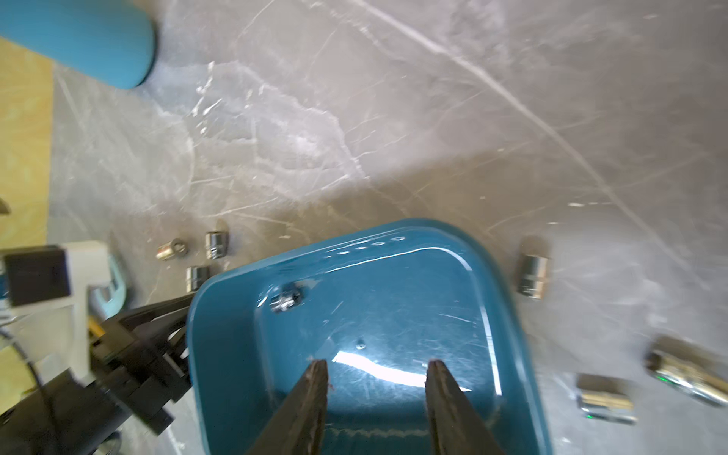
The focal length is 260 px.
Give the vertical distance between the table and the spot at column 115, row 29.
Approx. 4.4 centimeters.
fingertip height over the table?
Approx. 12.1 centimeters.
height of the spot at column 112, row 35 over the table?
Approx. 4.5 centimeters.
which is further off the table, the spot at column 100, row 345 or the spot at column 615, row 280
The spot at column 100, row 345.
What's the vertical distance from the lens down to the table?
Approx. 21.1 centimeters.
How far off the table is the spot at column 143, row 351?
Approx. 9.3 centimeters.
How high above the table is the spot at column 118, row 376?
Approx. 10.7 centimeters.
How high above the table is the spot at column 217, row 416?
Approx. 5.6 centimeters.
